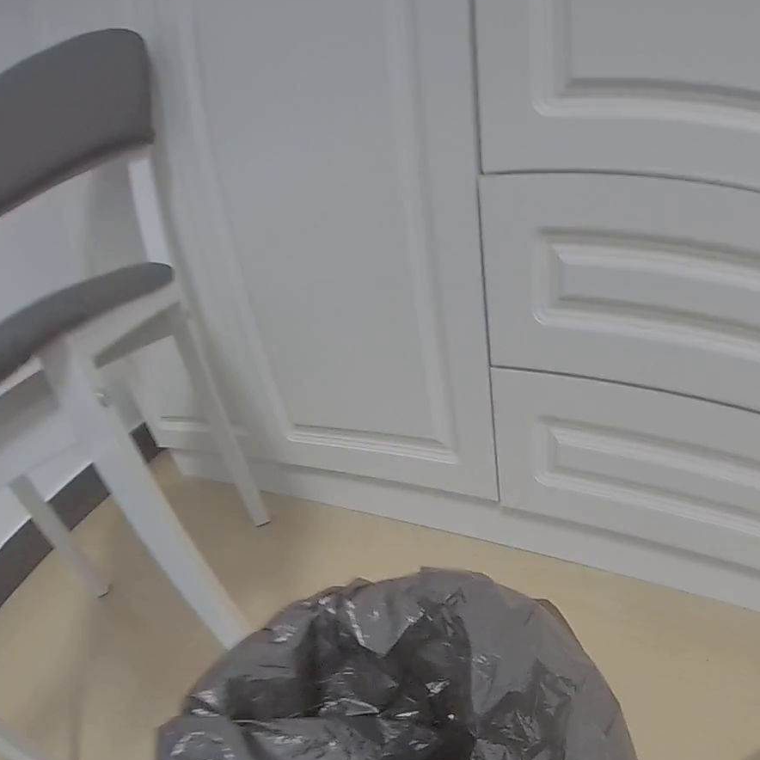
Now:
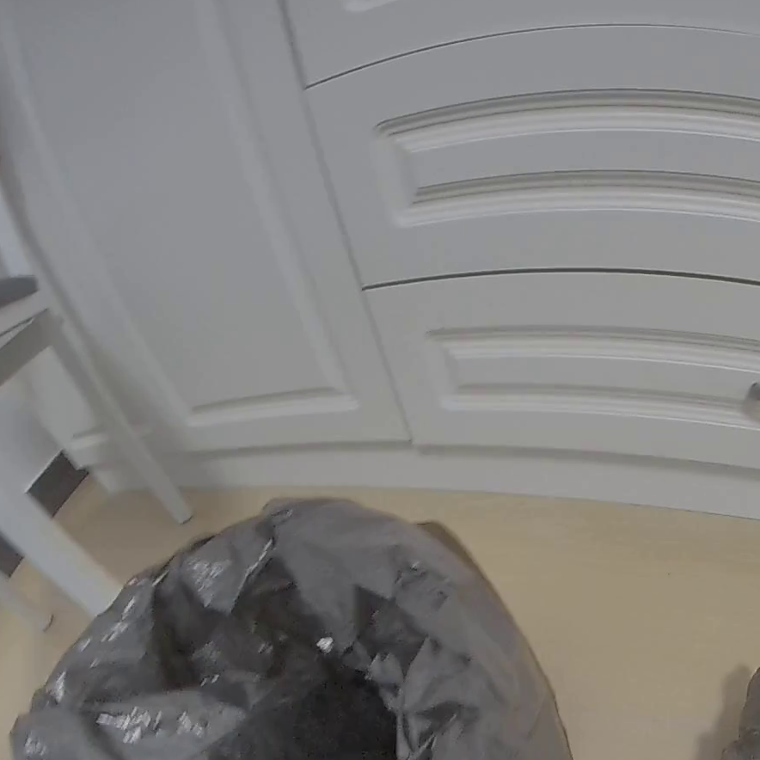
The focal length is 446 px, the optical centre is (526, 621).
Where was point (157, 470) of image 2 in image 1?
[247, 473]
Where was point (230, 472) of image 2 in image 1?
[315, 488]
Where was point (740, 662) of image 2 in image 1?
[759, 747]
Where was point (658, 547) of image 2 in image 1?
[702, 635]
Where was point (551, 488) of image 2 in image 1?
[614, 566]
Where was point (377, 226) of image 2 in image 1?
[517, 316]
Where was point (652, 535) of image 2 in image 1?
[697, 623]
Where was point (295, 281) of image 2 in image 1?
[428, 343]
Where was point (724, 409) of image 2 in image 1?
out of view
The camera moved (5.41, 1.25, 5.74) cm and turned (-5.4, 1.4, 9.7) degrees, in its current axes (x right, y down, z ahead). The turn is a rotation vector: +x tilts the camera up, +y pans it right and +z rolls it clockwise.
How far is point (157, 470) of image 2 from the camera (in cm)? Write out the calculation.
Same point in image 1: (247, 473)
Lens distortion: too large to triangulate
Estimated depth ~ 52.9 cm
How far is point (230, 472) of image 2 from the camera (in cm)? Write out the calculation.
Same point in image 1: (315, 488)
Lens distortion: too large to triangulate
Estimated depth ~ 59.2 cm
